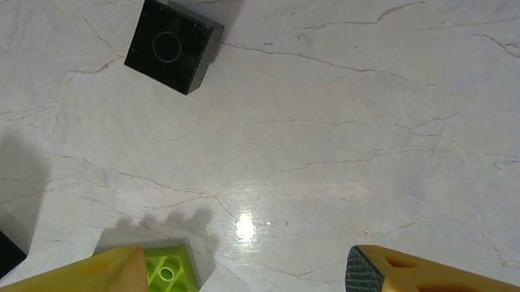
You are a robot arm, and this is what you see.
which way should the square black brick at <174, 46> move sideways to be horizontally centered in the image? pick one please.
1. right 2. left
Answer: 1
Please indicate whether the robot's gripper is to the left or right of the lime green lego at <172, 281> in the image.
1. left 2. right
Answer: 2
